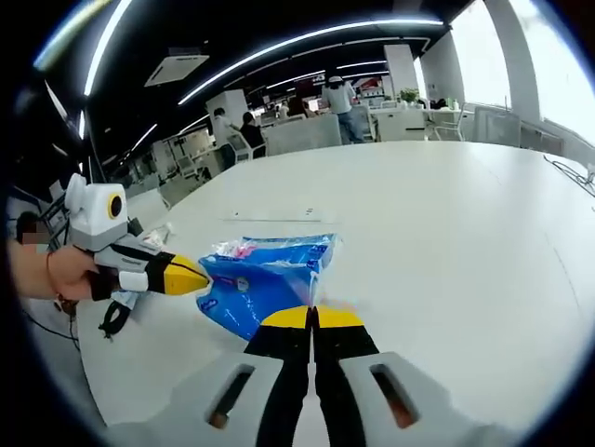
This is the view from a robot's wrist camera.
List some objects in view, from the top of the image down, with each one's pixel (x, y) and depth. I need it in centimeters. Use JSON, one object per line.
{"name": "green potted plant", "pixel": [410, 96], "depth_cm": 244.9}
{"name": "white office chair", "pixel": [361, 112], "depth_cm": 235.1}
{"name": "white desk", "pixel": [393, 124], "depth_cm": 247.2}
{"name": "white office chair", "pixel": [447, 130], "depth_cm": 186.1}
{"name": "white office chair", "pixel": [244, 152], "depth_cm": 287.2}
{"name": "white office chair", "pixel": [188, 168], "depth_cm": 417.2}

